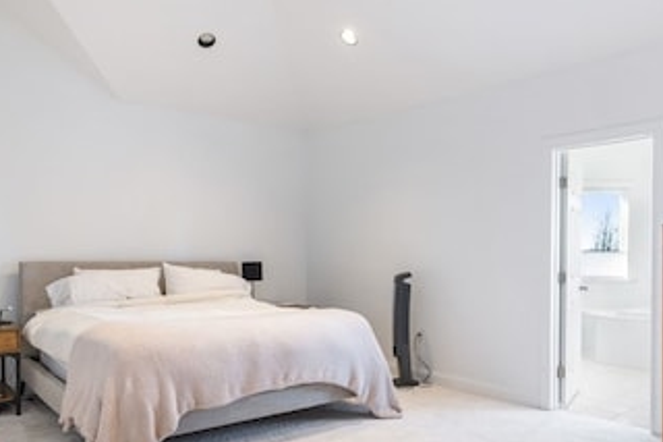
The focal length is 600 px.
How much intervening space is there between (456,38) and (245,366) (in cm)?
269

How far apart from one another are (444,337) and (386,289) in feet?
2.78

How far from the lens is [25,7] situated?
4892mm

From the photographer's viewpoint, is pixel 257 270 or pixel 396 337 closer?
pixel 396 337

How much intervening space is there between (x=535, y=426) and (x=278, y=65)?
3.77 metres

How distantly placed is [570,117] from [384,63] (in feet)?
5.23

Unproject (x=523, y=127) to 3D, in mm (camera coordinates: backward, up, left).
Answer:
(-4441, 688, -1441)

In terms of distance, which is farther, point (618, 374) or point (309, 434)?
point (618, 374)

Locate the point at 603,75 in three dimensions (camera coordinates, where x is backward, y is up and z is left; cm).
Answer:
(-394, 96, -182)

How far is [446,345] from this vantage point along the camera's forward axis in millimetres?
5015

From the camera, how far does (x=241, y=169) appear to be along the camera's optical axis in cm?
636

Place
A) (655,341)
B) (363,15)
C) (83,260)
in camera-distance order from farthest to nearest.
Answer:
(83,260) > (363,15) > (655,341)

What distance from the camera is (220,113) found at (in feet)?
20.3

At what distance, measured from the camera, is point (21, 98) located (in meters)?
5.16

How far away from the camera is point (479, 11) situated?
3.98 metres

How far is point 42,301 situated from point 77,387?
6.22ft

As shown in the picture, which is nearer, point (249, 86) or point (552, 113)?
point (552, 113)

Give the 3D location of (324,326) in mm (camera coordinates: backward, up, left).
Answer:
(-3919, -699, 36)

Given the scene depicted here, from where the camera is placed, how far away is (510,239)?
4.48m

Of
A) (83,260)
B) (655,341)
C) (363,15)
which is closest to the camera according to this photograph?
(655,341)

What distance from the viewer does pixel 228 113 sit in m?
6.20

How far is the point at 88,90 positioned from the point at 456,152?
3237 millimetres

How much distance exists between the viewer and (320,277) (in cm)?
651
